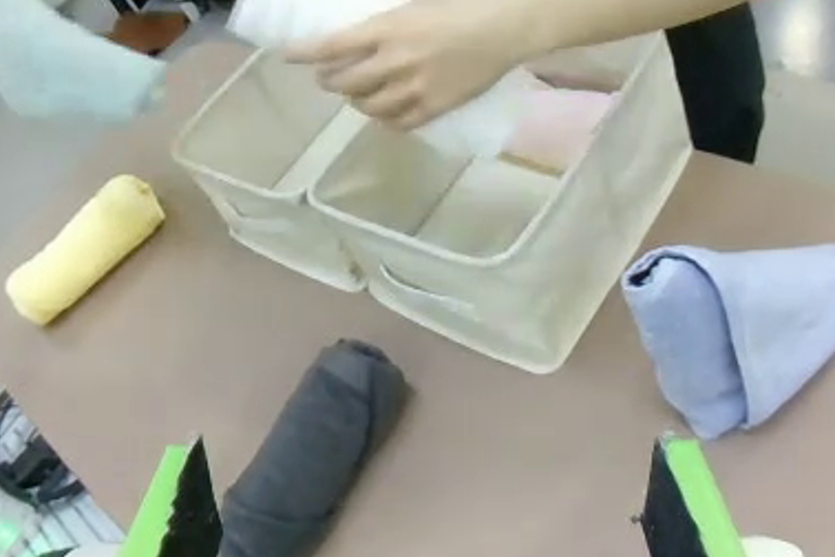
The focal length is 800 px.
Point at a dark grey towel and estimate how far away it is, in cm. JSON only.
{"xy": [336, 421], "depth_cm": 61.5}
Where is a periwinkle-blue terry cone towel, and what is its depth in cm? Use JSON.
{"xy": [738, 328], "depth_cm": 47.0}
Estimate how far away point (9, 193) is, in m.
3.038
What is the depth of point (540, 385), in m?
0.640
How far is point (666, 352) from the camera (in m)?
0.489
